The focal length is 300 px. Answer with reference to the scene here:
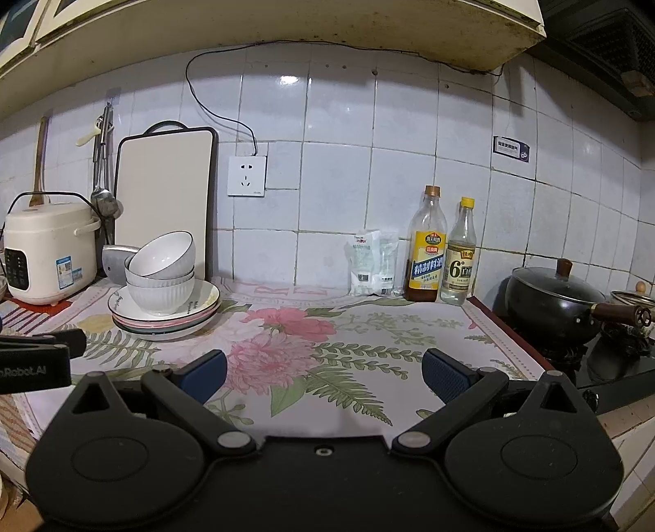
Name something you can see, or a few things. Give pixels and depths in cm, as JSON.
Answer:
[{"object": "floral cloth", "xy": [369, 328], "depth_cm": 54.4}]

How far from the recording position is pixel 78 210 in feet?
1.717

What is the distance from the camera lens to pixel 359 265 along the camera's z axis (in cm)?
67.7

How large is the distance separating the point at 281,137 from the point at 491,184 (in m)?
0.527

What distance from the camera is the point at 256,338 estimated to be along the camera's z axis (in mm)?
481

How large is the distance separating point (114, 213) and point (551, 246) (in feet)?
3.940

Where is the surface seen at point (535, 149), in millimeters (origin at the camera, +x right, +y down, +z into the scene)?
(576, -368, 624)

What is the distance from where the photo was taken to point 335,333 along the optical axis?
0.516 metres

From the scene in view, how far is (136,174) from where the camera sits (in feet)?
2.022

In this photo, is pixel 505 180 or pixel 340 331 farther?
pixel 505 180

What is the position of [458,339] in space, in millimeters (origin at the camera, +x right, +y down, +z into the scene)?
(248, 102, 521)

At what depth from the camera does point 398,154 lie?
644mm

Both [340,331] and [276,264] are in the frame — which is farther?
[276,264]

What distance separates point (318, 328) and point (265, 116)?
48.3cm

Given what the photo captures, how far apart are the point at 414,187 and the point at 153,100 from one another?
0.693 m

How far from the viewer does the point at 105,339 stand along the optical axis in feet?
1.359

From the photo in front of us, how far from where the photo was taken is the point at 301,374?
0.398 meters

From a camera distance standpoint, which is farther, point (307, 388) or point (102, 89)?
point (102, 89)
